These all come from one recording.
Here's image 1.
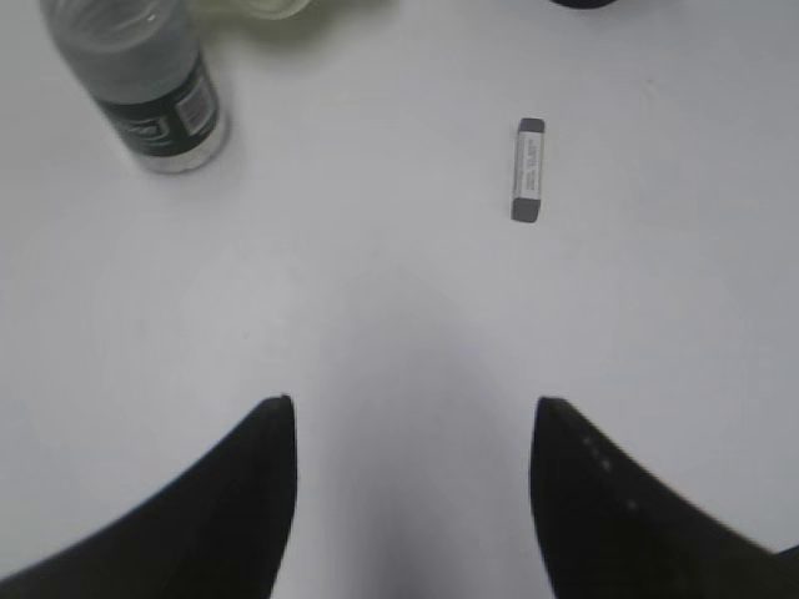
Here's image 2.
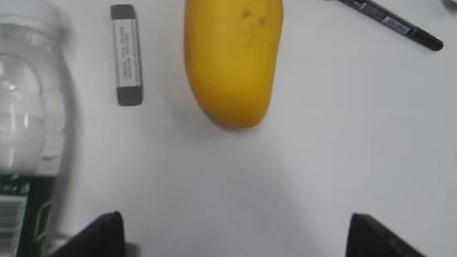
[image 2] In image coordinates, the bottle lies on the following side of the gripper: left.
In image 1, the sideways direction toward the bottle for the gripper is left.
